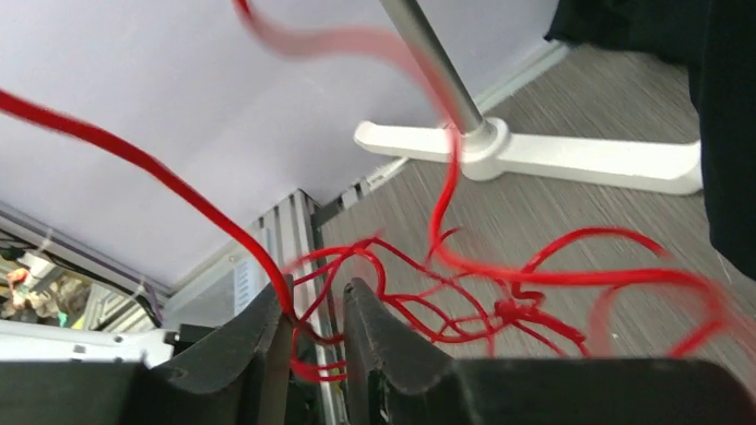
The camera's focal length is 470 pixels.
How far is the black garment at (734, 46) from where the fingertips are?
(A) 0.131m (B) 0.668m (C) 0.226m (D) 0.389m
(A) 0.131m
